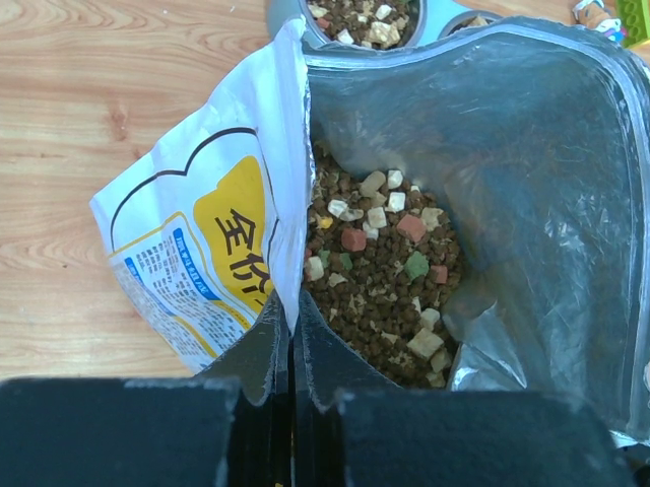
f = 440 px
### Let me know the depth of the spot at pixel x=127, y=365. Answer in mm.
369

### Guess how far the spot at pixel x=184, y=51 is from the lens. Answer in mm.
405

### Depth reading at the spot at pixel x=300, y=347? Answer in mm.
101

